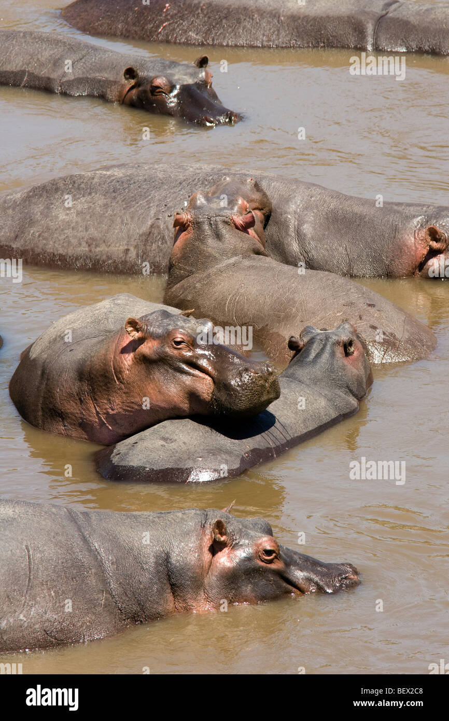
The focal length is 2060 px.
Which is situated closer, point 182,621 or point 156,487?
point 182,621

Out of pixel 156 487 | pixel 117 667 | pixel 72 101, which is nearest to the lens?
pixel 117 667

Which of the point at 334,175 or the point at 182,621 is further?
the point at 334,175

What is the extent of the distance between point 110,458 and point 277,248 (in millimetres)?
6855

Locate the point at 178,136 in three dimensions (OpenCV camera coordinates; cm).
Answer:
(-62, -297, 2730)

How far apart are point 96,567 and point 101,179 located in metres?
11.4

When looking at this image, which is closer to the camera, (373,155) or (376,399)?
(376,399)

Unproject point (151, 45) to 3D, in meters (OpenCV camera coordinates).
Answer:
(-1.26, -5.41, 35.28)

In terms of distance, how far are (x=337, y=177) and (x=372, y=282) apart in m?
4.80

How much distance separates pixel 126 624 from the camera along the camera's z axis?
9891mm

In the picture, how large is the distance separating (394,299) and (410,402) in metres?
3.98

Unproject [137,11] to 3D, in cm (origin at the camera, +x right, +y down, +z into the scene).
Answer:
(-151, -608, 3584)

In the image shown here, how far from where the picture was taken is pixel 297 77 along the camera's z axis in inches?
1270

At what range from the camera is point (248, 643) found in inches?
382

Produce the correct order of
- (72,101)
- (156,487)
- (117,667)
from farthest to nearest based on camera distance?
(72,101)
(156,487)
(117,667)

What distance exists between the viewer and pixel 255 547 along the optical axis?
10.2 metres

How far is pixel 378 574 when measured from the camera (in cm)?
1071

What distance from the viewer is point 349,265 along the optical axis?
1934 cm

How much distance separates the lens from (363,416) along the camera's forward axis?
14.6 metres

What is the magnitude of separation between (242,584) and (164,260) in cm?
985

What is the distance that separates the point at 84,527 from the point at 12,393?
5.04 m

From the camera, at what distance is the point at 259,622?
10.0m

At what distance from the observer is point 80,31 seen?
36.7 metres
